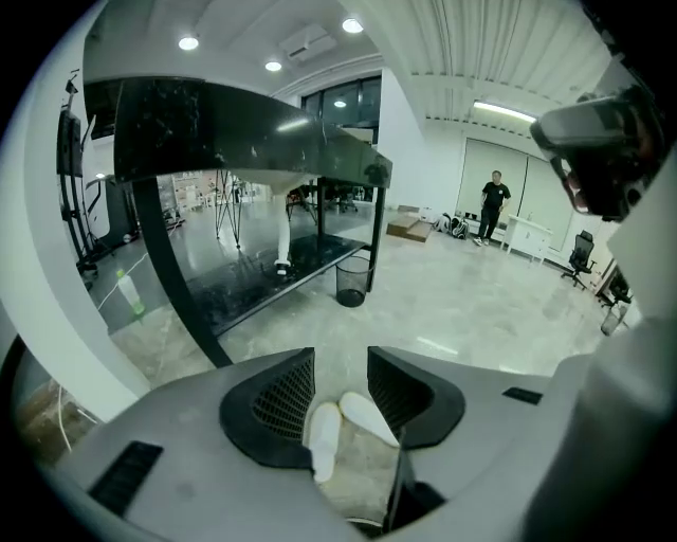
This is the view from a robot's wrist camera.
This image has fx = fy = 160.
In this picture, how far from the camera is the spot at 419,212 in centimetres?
406.9
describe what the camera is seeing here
A fisheye view of a bright indoor workspace with a glossy floor, a black table in front, gripper parts at the bottom, and a person standing in the background.
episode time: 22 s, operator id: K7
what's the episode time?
22 s
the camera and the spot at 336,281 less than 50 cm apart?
No
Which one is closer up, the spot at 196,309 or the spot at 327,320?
spot at 196,309
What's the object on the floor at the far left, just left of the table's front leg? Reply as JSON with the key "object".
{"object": "bottle"}
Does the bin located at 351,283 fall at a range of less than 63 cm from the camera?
No
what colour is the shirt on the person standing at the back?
The shirt is black.
